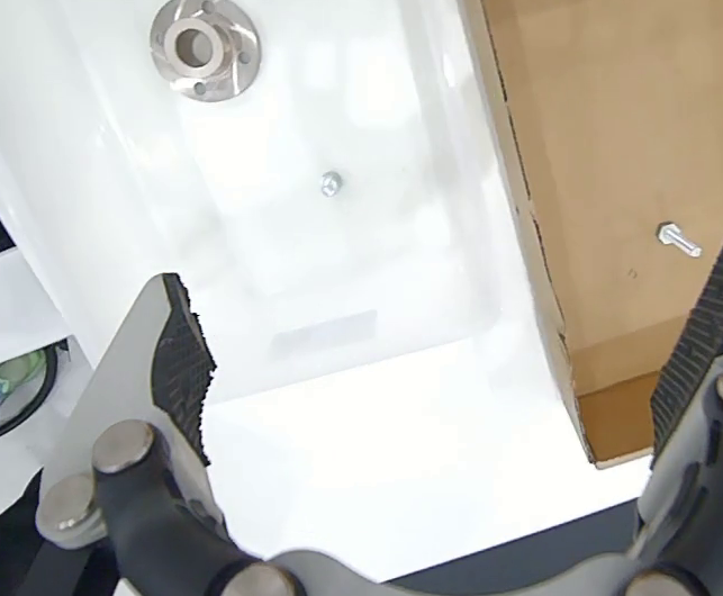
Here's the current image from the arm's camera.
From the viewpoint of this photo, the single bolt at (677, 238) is 330mm away.
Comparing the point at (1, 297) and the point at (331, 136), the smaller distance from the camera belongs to the point at (331, 136).
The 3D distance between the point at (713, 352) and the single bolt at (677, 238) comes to 290mm.
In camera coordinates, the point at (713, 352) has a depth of 84mm.
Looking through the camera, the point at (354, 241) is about 347mm away.
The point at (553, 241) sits 337mm from the camera.
